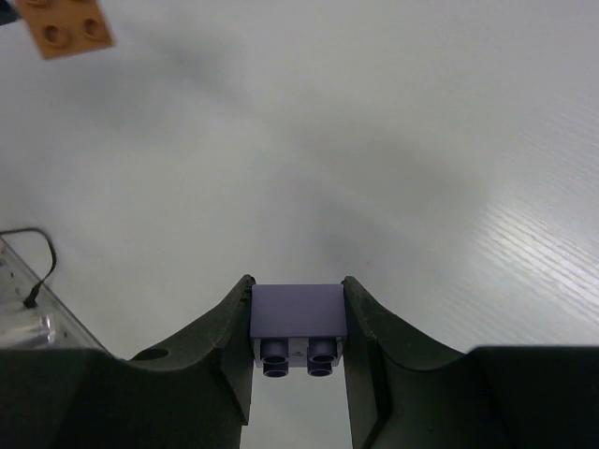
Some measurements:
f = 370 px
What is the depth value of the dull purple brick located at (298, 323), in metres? 0.118 m.
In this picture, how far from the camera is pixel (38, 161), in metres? 0.450 m.
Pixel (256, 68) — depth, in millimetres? 327 mm.
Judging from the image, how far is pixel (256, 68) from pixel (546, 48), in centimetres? 22.3 cm.
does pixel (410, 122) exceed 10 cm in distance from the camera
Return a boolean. True
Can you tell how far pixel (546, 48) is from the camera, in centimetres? 24.2 cm.
